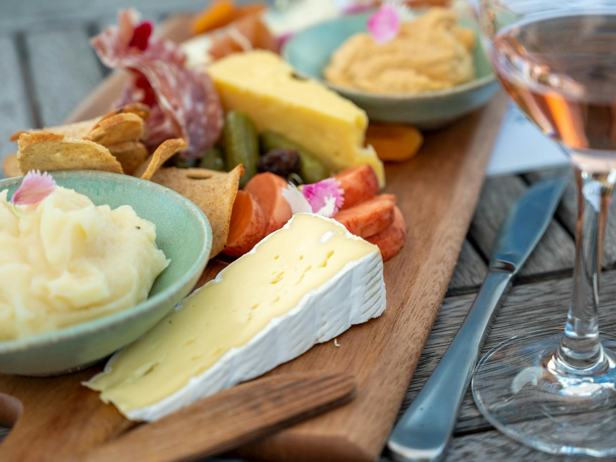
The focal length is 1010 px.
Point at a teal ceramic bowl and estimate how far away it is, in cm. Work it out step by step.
Pixel: (389, 105)
Edge pixels: (284, 46), (482, 105)
Size in the image = sqrt((482 - 284)**2 + (105 - 46)**2) = 207 px
Real size ~ 11.3 cm
Distance = focal length * real size / size in the image = 1010 * 11.3 / 207 = 55.1 cm
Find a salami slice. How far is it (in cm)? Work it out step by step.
Pixel: (162, 84)
Edge pixels: (115, 27), (211, 144)
Size in the image = sqrt((211 - 115)**2 + (144 - 27)**2) = 151 px
Real size ~ 7.8 cm
Distance = focal length * real size / size in the image = 1010 * 7.8 / 151 = 52.2 cm
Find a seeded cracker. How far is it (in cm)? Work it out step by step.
Pixel: (206, 196)
Edge pixels: (175, 168), (229, 220)
Size in the image = sqrt((229 - 175)**2 + (220 - 168)**2) = 75 px
Real size ~ 3.4 cm
Distance = focal length * real size / size in the image = 1010 * 3.4 / 75 = 45.8 cm
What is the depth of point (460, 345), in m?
0.398
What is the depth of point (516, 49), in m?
0.345
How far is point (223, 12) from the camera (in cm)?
68.2
